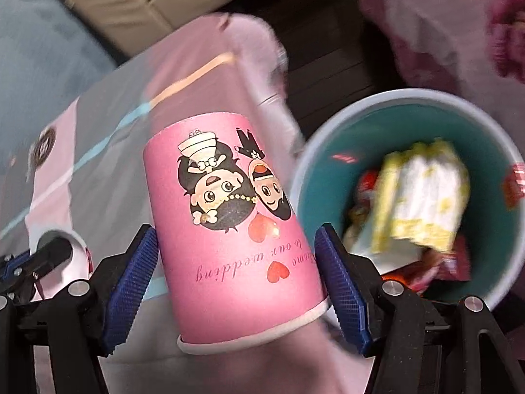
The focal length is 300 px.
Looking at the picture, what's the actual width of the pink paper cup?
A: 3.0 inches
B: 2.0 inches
B: 2.0 inches

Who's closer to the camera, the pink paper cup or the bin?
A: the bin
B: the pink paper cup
B: the pink paper cup

